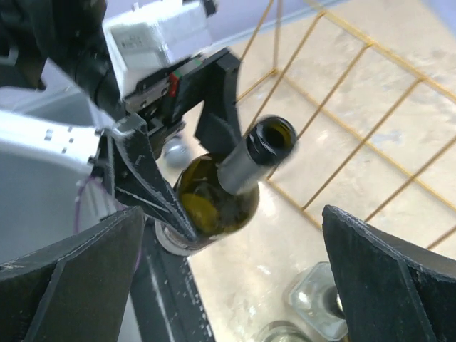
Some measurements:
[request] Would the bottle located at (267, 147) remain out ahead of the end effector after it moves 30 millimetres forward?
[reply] yes
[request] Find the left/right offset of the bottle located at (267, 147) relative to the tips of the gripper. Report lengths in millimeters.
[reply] 21 millimetres to the right
